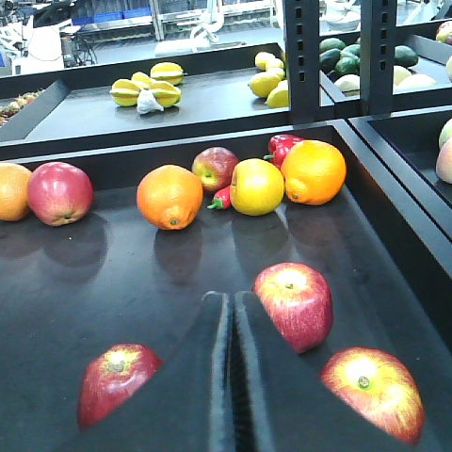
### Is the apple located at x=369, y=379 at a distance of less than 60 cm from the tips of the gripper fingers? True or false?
True

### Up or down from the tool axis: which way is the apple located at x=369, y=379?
Down

